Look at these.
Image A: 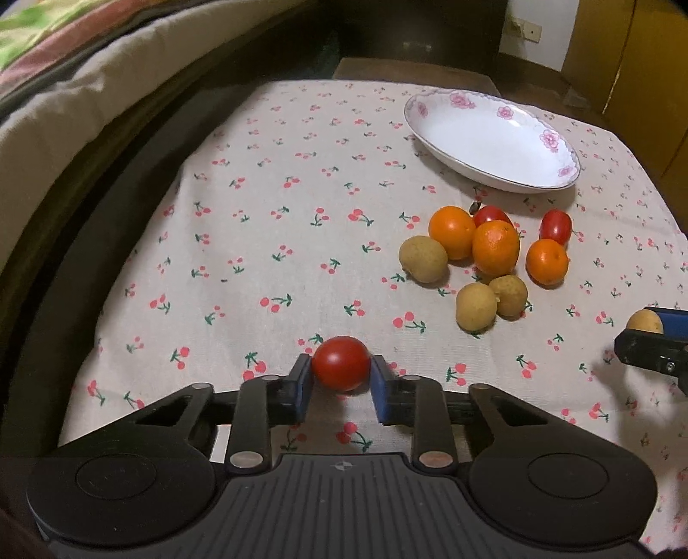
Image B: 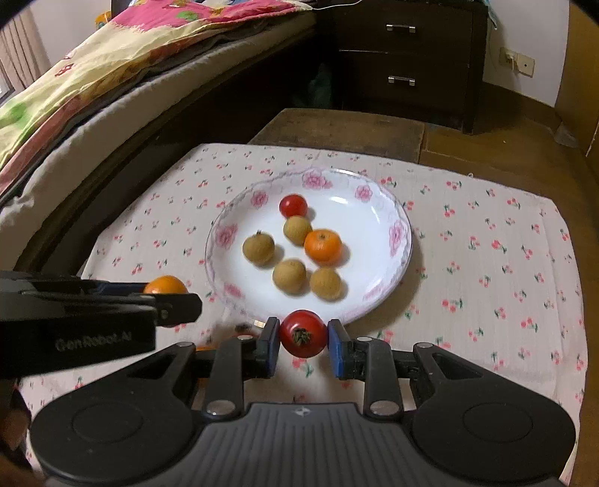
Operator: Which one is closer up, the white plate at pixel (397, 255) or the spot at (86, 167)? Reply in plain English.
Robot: The white plate at pixel (397, 255) is the nearer one.
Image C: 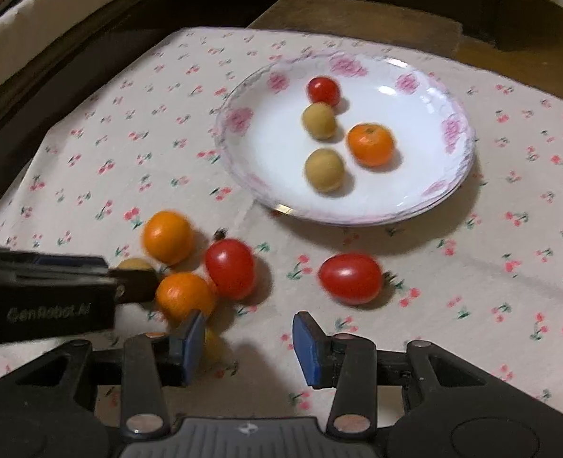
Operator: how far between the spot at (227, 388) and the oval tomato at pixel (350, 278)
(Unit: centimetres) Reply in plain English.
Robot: Estimated: 9.1 cm.
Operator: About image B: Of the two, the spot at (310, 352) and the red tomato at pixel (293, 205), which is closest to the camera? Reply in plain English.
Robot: The spot at (310, 352) is closer.
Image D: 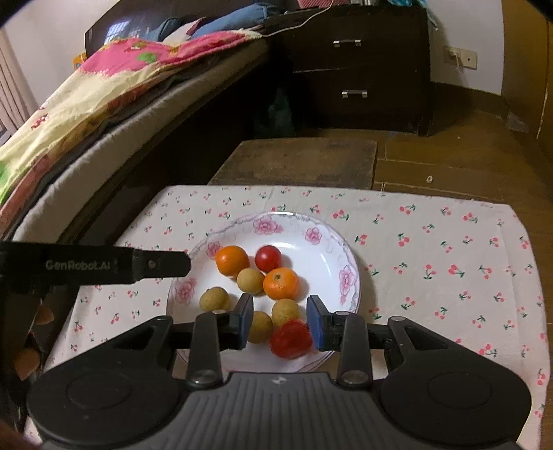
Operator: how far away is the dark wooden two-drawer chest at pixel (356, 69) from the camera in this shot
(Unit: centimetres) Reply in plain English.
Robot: 72.2 cm, roughly.
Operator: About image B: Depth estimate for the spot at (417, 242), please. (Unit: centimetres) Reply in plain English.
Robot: Roughly 25.9 cm from the viewpoint.
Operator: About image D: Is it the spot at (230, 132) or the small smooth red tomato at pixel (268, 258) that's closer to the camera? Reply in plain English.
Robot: Pretty sure it's the small smooth red tomato at pixel (268, 258).
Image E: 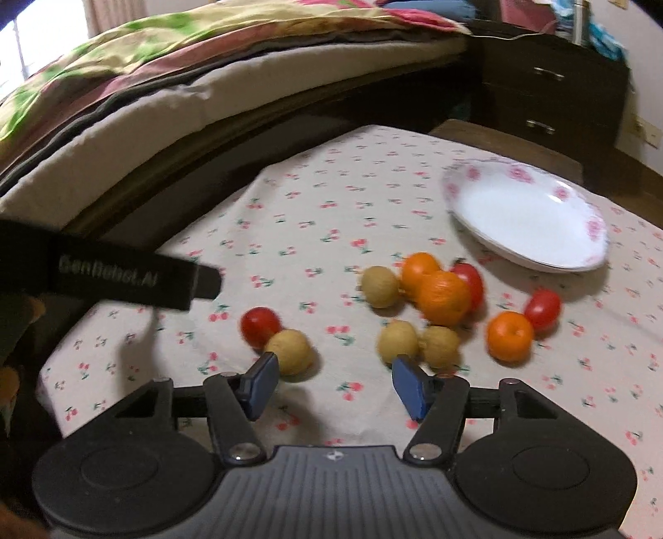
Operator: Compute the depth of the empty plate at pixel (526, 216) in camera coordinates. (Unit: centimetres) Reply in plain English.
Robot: The depth is 27.6 cm.
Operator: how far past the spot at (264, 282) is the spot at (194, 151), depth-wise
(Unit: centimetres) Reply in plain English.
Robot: by 5.0 cm
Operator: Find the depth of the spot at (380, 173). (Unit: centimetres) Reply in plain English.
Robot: Depth: 35.4 cm.
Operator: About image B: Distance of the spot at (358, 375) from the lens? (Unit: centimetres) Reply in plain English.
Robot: Approximately 9.8 cm.
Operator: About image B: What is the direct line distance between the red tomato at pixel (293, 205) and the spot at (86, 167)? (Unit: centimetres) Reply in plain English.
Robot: Looks like 30.6 cm.
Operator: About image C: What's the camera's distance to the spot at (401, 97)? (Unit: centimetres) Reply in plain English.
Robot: Around 27.5 cm.
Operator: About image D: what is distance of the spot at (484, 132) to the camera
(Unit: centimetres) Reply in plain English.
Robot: Roughly 76.7 cm.
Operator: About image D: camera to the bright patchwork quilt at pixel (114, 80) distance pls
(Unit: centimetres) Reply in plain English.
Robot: About 43.3 cm.
